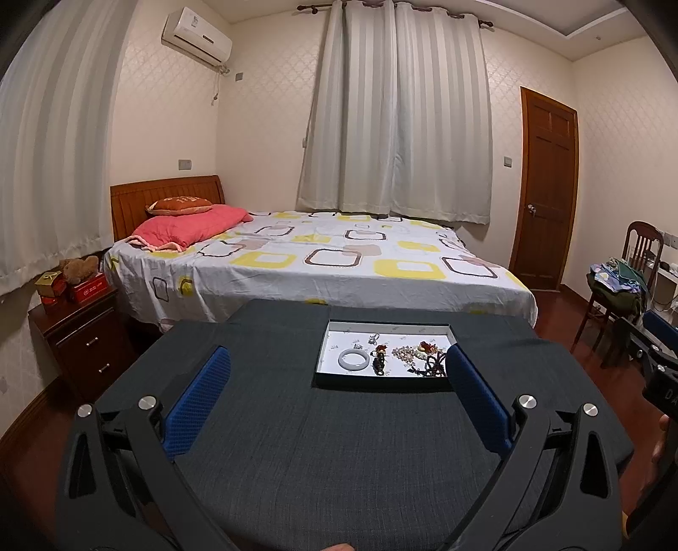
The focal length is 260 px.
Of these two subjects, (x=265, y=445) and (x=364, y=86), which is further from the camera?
(x=364, y=86)

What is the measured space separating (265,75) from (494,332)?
262.9 centimetres

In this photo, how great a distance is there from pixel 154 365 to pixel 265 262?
23.48 inches

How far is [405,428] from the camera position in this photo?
38.6 cm

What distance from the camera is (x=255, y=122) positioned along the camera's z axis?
2041mm

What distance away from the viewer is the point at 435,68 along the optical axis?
1.609m

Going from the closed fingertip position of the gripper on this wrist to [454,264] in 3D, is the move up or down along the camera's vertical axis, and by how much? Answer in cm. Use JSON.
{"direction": "up", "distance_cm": 7.7}

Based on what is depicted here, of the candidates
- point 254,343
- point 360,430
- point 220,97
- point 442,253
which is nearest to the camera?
point 360,430

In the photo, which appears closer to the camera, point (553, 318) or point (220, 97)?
point (553, 318)

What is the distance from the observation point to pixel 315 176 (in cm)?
208.9

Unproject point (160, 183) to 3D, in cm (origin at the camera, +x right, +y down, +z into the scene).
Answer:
(-127.9, -64.8, 147.3)

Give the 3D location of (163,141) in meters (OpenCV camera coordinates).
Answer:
(-1.324, -1.002, 1.461)

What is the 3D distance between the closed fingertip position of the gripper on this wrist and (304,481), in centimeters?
31.2

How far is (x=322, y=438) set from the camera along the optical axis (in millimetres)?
368

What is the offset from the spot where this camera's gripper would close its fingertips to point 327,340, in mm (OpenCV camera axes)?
(-27, 130, 502)

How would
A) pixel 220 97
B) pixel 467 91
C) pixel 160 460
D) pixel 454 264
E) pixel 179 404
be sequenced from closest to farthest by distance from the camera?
pixel 160 460 < pixel 179 404 < pixel 454 264 < pixel 467 91 < pixel 220 97

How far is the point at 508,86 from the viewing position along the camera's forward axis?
5.186 ft

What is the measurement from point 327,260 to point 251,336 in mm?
497

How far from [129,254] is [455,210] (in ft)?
7.640

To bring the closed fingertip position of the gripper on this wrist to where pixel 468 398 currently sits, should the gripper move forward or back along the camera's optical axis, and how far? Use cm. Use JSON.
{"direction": "back", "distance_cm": 4.6}

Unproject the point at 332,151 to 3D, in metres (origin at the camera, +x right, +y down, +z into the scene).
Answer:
(-0.053, -1.026, 2.020)

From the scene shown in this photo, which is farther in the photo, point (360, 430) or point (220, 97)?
point (220, 97)

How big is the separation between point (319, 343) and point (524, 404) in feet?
1.943

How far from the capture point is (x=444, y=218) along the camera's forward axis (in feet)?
6.676

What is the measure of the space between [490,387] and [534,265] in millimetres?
2855

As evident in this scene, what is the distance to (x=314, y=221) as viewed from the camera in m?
1.849

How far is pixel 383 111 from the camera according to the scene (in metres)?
1.816
